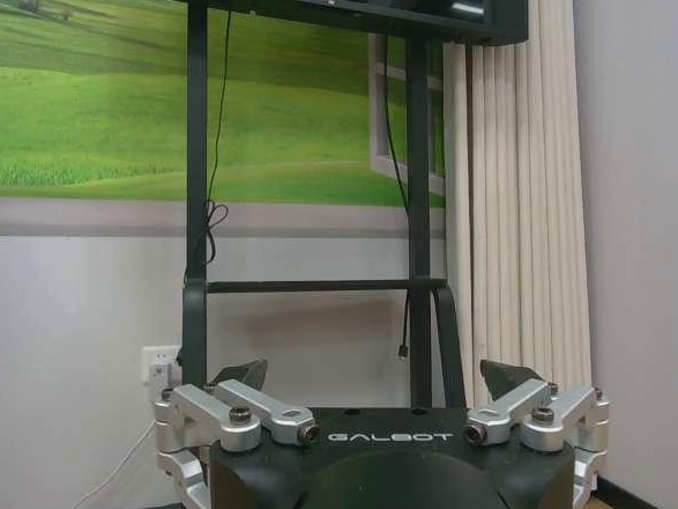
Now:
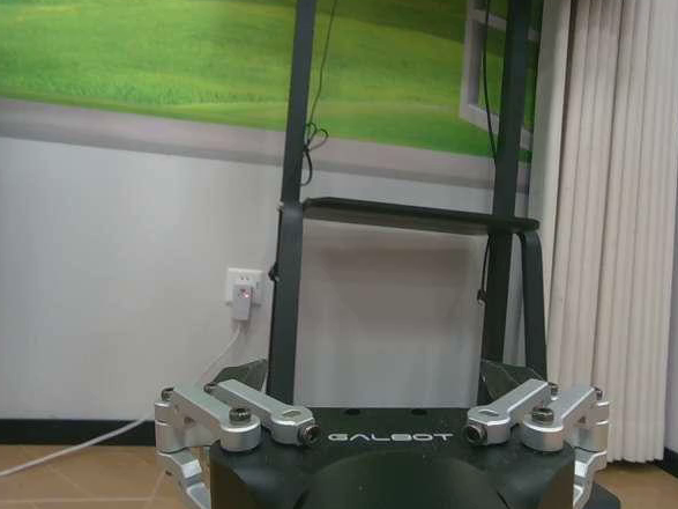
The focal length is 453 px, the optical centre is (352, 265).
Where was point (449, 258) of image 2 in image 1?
[373, 311]
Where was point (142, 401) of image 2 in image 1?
[60, 502]
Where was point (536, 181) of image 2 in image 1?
[450, 228]
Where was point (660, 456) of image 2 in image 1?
[593, 488]
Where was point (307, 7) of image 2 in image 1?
[198, 80]
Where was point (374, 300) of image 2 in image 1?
[299, 362]
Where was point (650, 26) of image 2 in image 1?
[543, 73]
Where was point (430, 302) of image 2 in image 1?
[357, 357]
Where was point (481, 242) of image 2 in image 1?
[401, 294]
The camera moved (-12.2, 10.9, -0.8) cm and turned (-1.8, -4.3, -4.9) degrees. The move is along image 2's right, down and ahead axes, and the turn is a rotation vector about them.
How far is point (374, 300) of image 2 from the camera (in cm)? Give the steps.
Match in image 1: (299, 362)
Lens distortion: small
Corrected for the turn = (299, 362) rotated by (1.8, 4.3, 4.9) degrees = (326, 343)
Disparity in x = 326 - 374 = -48 px
Pixels from centre = 326 - 352 = -26 px
Depth = (focal length * move right - pixels from centre * move ahead) / disparity = (453 * (-12.2) - (-26) * (-0.8)) / (-48) = (-5526.6 - 20.8) / (-48) = -5547.4 / (-48) = 115.6 cm
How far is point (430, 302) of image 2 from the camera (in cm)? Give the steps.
Match in image 1: (357, 357)
Lens distortion: small
Corrected for the turn = (357, 357) rotated by (1.8, 4.3, 4.9) degrees = (384, 344)
Disparity in x = 384 - 430 = -46 px
Pixels from centre = 384 - 352 = 32 px
Depth = (focal length * move right - pixels from centre * move ahead) / disparity = (453 * (-12.2) - 32 * (-0.8)) / (-46) = (-5526.6 - (-25.6)) / (-46) = -5501 / (-46) = 119.6 cm
